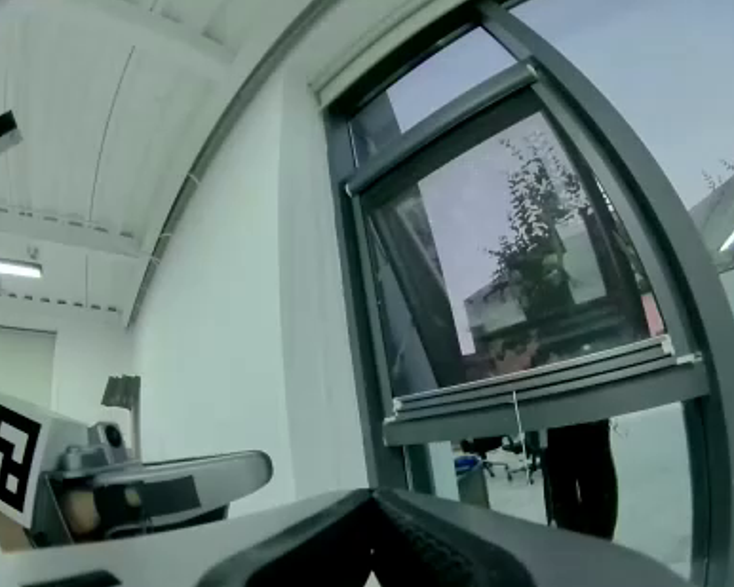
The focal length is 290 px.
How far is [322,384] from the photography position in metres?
0.673

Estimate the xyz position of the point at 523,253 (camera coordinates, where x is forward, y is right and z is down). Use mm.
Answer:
(660, 380, -107)

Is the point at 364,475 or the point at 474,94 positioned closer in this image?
the point at 364,475

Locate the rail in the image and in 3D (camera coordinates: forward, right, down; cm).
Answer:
(539, 384), at (50.2, 34.6, 17.1)

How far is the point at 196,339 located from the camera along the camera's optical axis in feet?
3.637

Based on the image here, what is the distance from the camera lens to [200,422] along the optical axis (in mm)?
928

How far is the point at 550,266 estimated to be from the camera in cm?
60.9

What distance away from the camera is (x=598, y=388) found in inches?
16.89

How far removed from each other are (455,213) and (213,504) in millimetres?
846

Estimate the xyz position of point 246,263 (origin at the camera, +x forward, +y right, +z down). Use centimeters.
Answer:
(86.9, -37.4, -10.2)

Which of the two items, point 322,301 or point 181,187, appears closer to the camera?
point 322,301

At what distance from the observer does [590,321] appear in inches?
20.44

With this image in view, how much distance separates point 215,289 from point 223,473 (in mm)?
1042

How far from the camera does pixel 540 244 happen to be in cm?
63.4

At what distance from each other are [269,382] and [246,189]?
763mm

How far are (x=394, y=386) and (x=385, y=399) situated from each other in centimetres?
4.5

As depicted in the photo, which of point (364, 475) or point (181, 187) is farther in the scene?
point (181, 187)

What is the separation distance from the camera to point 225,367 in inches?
32.95
